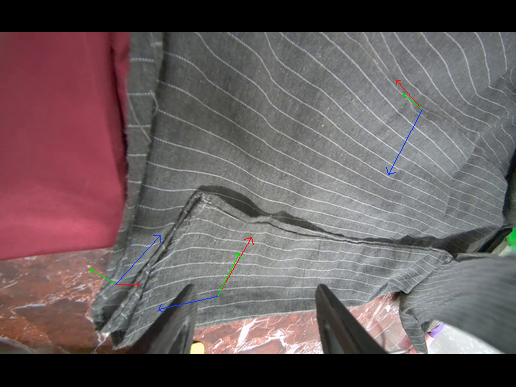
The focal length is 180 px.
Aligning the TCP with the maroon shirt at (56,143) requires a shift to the left.
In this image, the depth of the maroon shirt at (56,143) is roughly 3.0 inches.
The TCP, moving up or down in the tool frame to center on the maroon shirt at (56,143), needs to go 2.8 inches up.
